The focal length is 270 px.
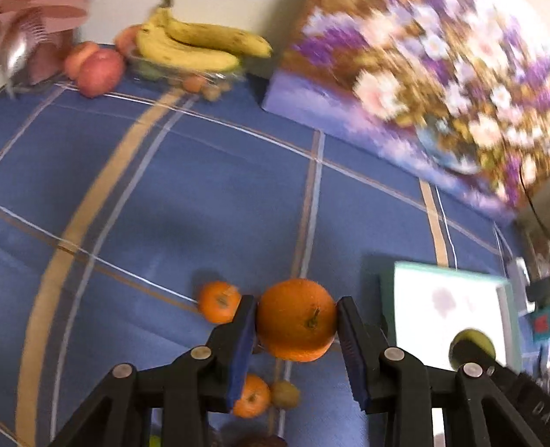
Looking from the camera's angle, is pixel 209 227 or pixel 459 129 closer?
pixel 209 227

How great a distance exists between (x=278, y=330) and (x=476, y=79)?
0.44 m

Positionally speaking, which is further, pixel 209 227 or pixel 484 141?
pixel 484 141

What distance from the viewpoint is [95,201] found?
0.23 m

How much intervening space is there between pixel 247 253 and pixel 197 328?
0.09m

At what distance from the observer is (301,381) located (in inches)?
8.28

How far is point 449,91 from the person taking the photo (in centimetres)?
30.6

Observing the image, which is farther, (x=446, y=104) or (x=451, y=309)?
(x=446, y=104)

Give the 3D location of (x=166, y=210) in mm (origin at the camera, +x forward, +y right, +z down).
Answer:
(256, -110, -14)

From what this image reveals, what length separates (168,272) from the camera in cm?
22.7

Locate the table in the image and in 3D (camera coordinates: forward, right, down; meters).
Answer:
(114,196), at (0.245, -0.169, -0.030)

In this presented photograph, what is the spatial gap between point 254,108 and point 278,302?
340 mm

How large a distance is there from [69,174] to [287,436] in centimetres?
34.8

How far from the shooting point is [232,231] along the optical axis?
0.27 metres

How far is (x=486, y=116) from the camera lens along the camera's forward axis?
0.31m

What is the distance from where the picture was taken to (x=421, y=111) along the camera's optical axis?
1.117ft

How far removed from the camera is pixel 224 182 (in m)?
0.29

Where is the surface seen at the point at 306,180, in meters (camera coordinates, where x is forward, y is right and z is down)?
(0.329, 0.039, -0.054)
